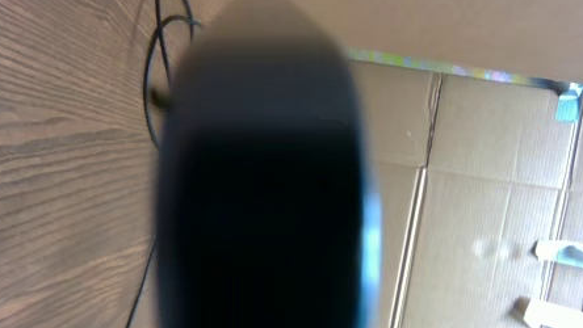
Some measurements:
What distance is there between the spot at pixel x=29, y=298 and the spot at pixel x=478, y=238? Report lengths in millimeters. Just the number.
929

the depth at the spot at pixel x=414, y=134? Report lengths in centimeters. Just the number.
98.8

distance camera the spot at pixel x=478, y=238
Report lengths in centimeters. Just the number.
98.3

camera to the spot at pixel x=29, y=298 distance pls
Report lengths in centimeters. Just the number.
27.9

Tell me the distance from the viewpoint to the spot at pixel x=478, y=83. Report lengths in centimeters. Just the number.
97.9

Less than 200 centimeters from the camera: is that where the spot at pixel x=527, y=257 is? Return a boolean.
True

